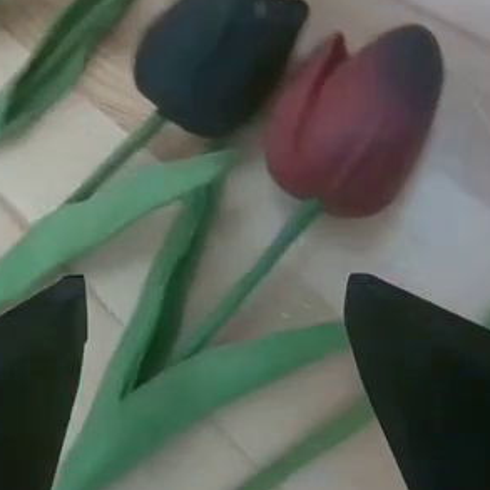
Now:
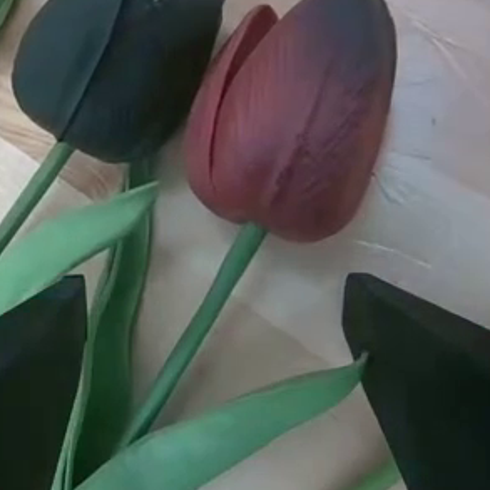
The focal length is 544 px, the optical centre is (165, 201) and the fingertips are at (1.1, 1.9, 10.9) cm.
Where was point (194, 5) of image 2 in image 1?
[284, 24]
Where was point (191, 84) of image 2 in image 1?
[273, 80]
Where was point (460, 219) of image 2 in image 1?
[462, 218]
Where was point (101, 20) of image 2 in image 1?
[214, 27]
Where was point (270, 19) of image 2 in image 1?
[343, 44]
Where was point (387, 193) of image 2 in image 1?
[411, 191]
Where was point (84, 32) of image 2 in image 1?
[200, 34]
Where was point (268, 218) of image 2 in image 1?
[332, 198]
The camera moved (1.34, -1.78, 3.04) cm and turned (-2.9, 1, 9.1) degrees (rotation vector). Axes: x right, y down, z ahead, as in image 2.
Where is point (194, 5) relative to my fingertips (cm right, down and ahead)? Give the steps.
Same point in image 1: (284, 24)
Lens distortion: small
With the camera's turn undone = (284, 24) rotated by (2.9, -1, -9.1) degrees = (244, -22)
Shift in x = 244 - 194 = 50 px
Pixels from centre = 244 - 165 = 79 px
Depth = (focal length · move right - pixels from centre · move ahead) / shift = (544 · 1.34 - 79 · 3.04) / 50 = (728.96 - 240.16) / 50 = 488.8 / 50 = 9.8 cm
Right of the camera = (x - centre x) · depth / focal length = (194 - 165) · 9.8 / 544 = 0.5 cm
Down from the camera = (y - centre y) · depth / focal length = (5 - 201) · 9.8 / 544 = -3.5 cm
Offset = (right, down, depth) - fingertips = (0.5, -3.5, 9.8) - (1.1, 1.9, 10.9) = (-0.6, -5.4, -1.1) cm
Between the fingers? no
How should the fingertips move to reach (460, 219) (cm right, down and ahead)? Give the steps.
Same point in image 1: (462, 218)
Lens distortion: small
With the camera's turn undone = (462, 218) rotated by (2.9, -1, -9.1) degrees = (447, 144)
Shift in y = 144 - 219 = -75 px
Pixels from centre = 144 - 201 = -57 px
Depth = (focal length · move down - pixels from centre · move ahead) / shift = (544 · (-1.78) - (-57) · 3.04) / (-75) = (-968.32 - (-173.28)) / (-75) = -795.04 / (-75) = 10.6 cm
Right of the camera = (x - centre x) · depth / focal length = (460 - 165) · 10.6 / 544 = 5.7 cm
Down from the camera = (y - centre y) · depth / focal length = (219 - 201) · 10.6 / 544 = 0.4 cm
Offset = (right, down, depth) - fingertips = (5.7, 0.4, 10.6) - (1.1, 1.9, 10.9) = (4.6, -1.5, -0.3) cm
Between the fingers? maybe
